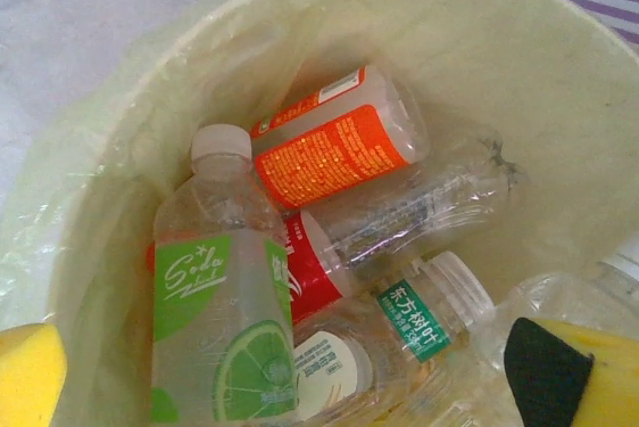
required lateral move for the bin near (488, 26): Right.
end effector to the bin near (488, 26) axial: 0.14 meters.
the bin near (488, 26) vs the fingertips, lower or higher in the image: Higher.
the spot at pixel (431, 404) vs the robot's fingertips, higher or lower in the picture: Lower.
